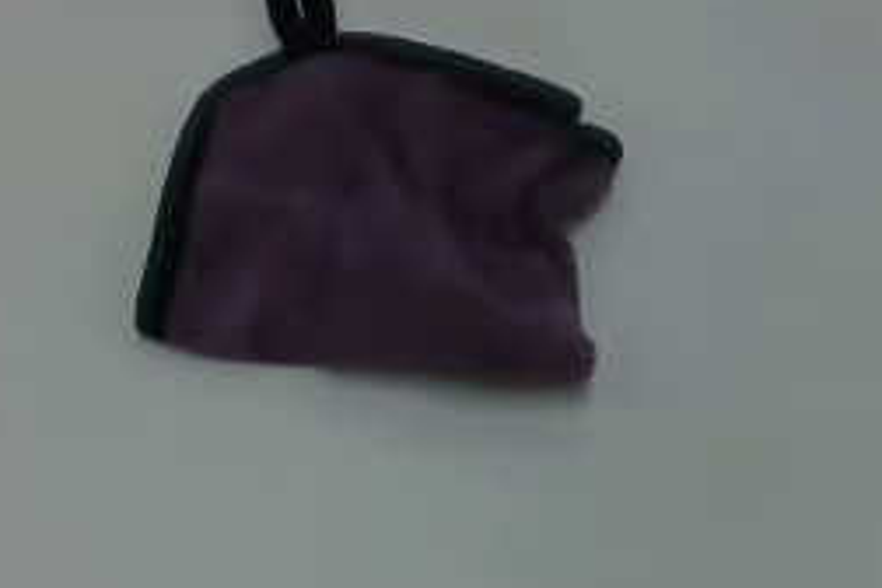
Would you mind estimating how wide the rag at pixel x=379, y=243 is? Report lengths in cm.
11.8 cm
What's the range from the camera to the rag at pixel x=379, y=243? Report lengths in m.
0.568 m
